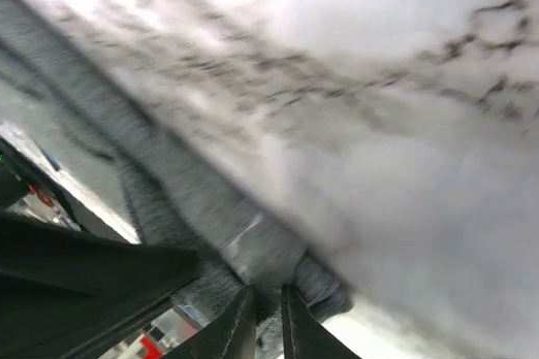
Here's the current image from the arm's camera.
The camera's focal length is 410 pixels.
Q1. The gripper must shift which way to line up with the stitched grey cloth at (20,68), left or right? Reply in plain English.
A1. That's left.

Q2. How far must I push the gripper forward so the fingertips line up with the stitched grey cloth in inches? Reply in plain English.
A2. Around 2.9 inches forward.

